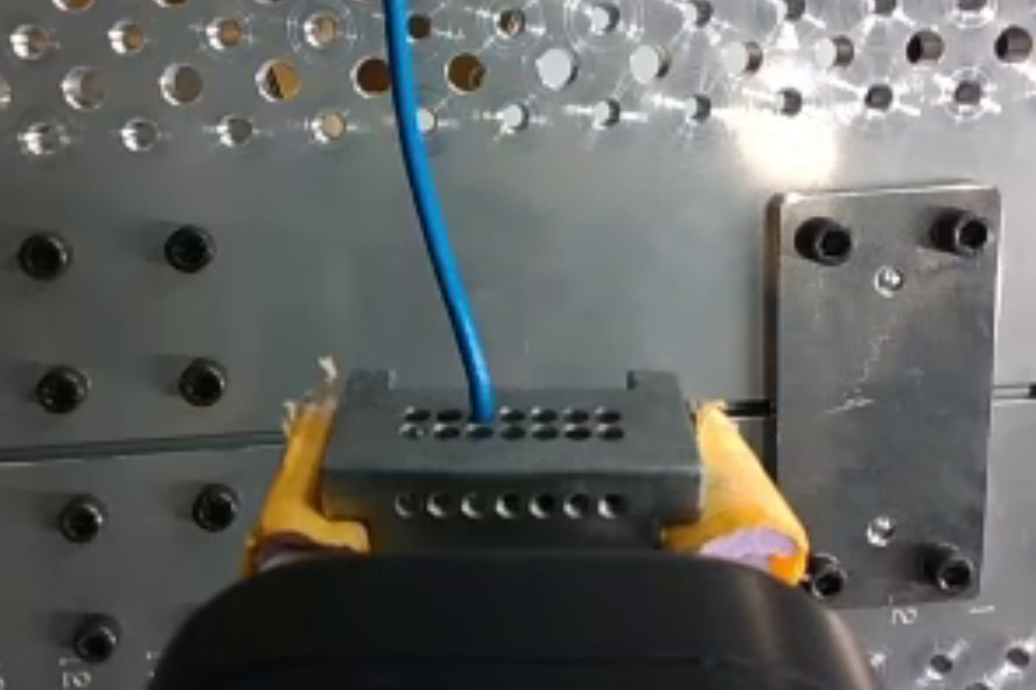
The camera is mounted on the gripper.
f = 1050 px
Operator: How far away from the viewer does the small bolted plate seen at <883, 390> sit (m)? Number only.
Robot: 0.24
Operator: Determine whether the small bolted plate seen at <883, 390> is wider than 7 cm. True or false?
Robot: false
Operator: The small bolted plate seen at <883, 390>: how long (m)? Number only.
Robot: 0.10
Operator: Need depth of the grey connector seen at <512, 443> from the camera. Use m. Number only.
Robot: 0.12
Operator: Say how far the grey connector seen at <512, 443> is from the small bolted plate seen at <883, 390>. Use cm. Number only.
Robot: 15
